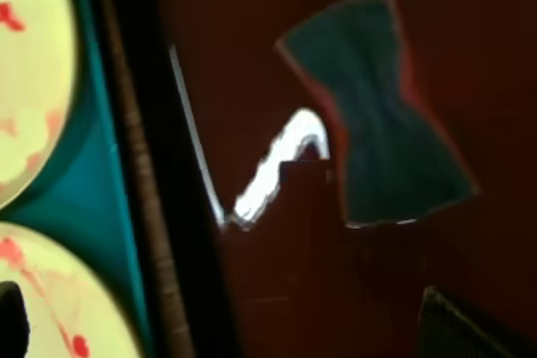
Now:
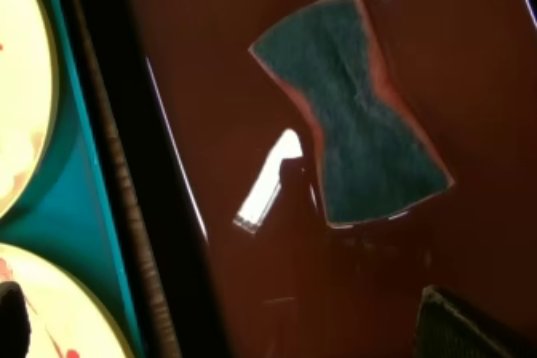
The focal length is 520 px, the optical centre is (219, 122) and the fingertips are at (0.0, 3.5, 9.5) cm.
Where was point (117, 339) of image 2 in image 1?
[125, 326]
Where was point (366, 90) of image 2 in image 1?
[395, 93]
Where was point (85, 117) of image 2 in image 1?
[105, 103]
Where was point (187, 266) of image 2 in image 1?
[202, 255]
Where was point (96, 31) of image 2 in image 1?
[124, 15]
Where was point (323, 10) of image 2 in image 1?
[356, 9]
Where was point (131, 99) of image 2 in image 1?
[155, 87]
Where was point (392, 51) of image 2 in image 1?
[421, 55]
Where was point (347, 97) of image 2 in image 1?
[375, 99]
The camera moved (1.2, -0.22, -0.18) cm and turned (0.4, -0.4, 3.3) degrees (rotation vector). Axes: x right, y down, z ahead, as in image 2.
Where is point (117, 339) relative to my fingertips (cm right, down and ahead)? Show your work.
Match in image 1: (125, 326)
Lens distortion: small
With the camera's turn undone = (125, 326) rotated by (-0.4, 0.4, -3.3) degrees = (141, 335)
Disparity in x = 141 - 117 = 24 px
Pixels from centre = 141 - 219 = -78 px
Depth = (focal length * move right - pixels from centre * move ahead) / disparity = (520 * 1.2 - (-78) * (-0.18)) / 24 = (624 - 14.04) / 24 = 609.96 / 24 = 25.4 cm
Right of the camera = (x - centre x) * depth / focal length = (117 - 219) * 25.4 / 520 = -5.0 cm
Down from the camera = (y - centre y) * depth / focal length = (339 - 122) * 25.4 / 520 = 10.6 cm
From the fingertips = (right, down, depth) - fingertips = (-5.0, 10.6, 25.4) - (0.0, 3.5, 9.5) = (-5.0, 7.1, 15.9) cm
If I closed now, would that point be between the fingertips? no
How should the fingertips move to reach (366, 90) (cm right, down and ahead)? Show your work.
Match in image 1: (395, 93)
Lens distortion: small
With the camera's turn undone = (395, 93) rotated by (-0.4, 0.4, -3.3) degrees = (397, 86)
Disparity in x = 397 - 366 = 31 px
Pixels from centre = 397 - 219 = 178 px
Depth = (focal length * move right - pixels from centre * move ahead) / disparity = (520 * 1.2 - 178 * (-0.18)) / 31 = (624 - (-32.04)) / 31 = 656.04 / 31 = 21.2 cm
Right of the camera = (x - centre x) * depth / focal length = (366 - 219) * 21.2 / 520 = 6.0 cm
Down from the camera = (y - centre y) * depth / focal length = (90 - 122) * 21.2 / 520 = -1.3 cm
From the fingertips = (right, down, depth) - fingertips = (6.0, -1.3, 21.2) - (0.0, 3.5, 9.5) = (6.0, -4.8, 11.7) cm
If I closed now, would that point be between the fingertips? no
